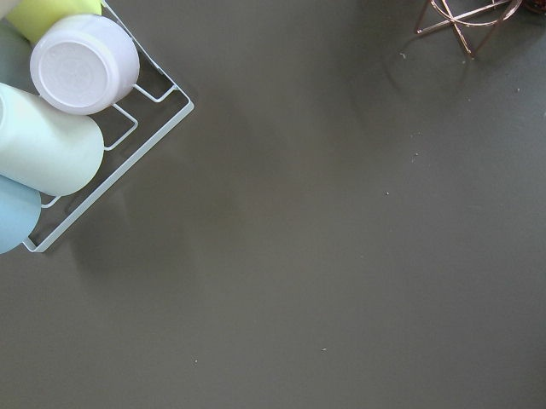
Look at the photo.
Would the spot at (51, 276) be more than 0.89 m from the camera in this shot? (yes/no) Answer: No.
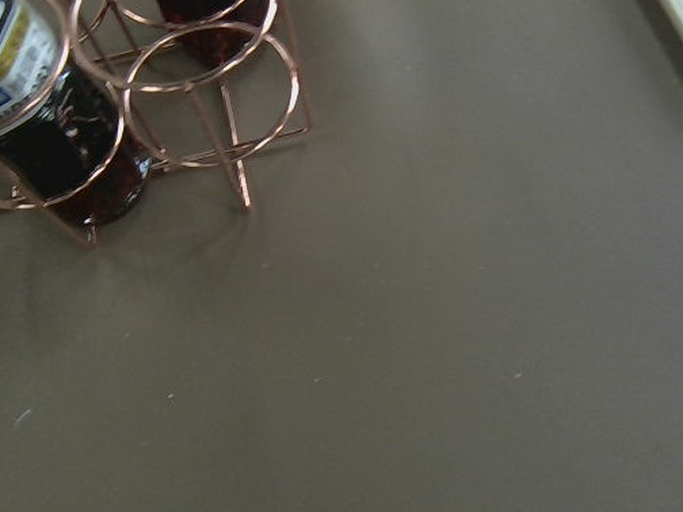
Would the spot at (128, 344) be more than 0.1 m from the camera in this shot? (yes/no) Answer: Yes.
